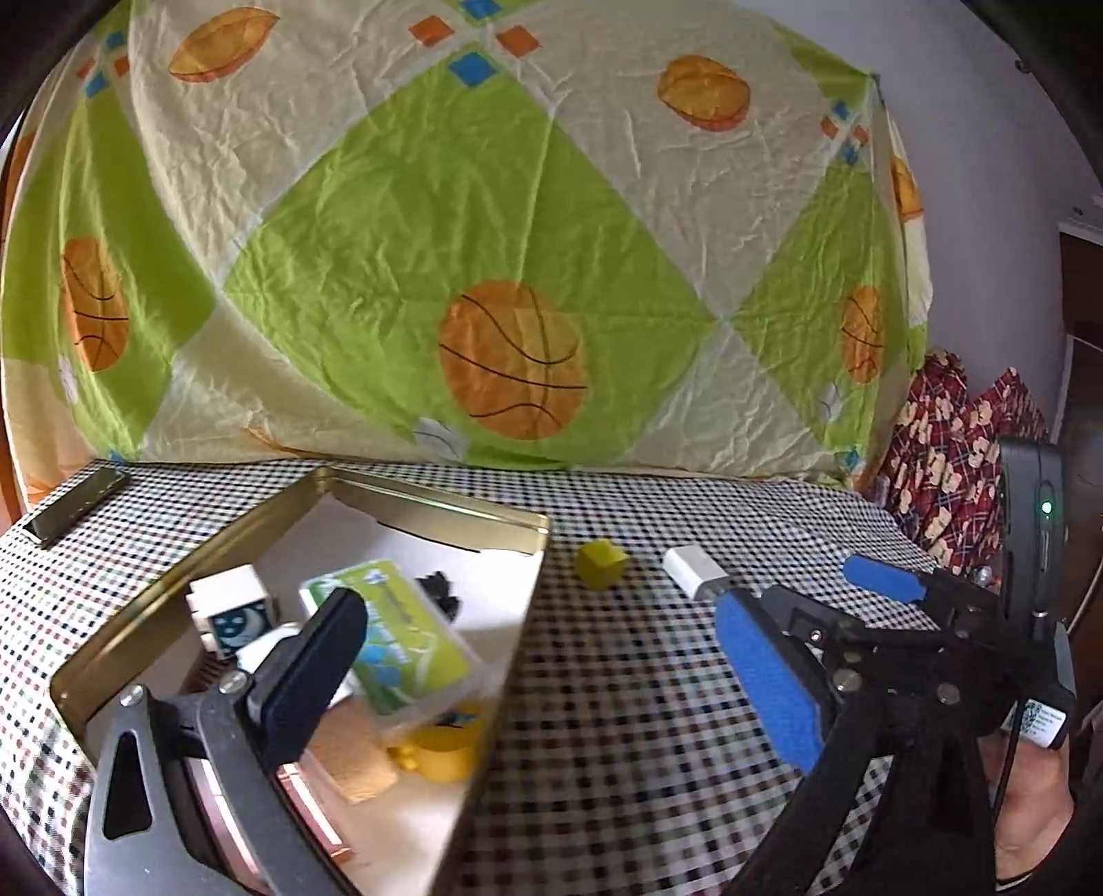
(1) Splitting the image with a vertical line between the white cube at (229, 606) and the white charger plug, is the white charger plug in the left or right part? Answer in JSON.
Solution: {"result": "right"}
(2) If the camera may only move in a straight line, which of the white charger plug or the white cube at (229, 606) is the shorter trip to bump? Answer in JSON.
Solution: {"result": "the white cube"}
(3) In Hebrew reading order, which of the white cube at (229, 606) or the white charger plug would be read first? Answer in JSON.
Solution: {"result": "the white charger plug"}
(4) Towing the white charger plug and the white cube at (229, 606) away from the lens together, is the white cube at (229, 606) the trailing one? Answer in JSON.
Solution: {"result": "yes"}
